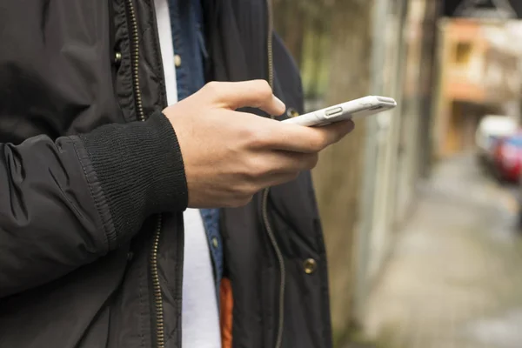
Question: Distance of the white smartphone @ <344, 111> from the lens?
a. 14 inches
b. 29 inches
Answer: b

